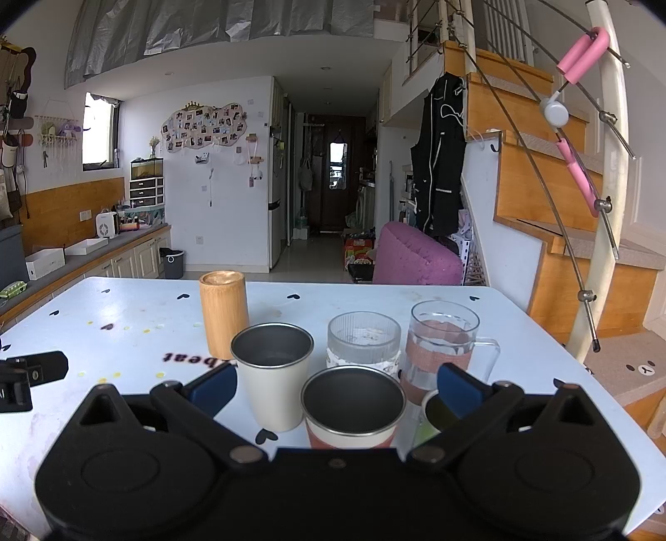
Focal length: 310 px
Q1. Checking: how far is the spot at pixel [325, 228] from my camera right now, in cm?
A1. 466.0 cm from the camera.

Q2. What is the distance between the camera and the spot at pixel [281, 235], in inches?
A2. Maybe 139.8 in.

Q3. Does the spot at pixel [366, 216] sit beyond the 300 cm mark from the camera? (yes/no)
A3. yes

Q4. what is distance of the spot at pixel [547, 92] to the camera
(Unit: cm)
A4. The spot at pixel [547, 92] sits about 98.2 cm away.

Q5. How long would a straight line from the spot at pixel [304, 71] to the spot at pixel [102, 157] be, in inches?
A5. I get 86.6 in.

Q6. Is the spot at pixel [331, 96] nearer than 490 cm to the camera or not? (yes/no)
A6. yes

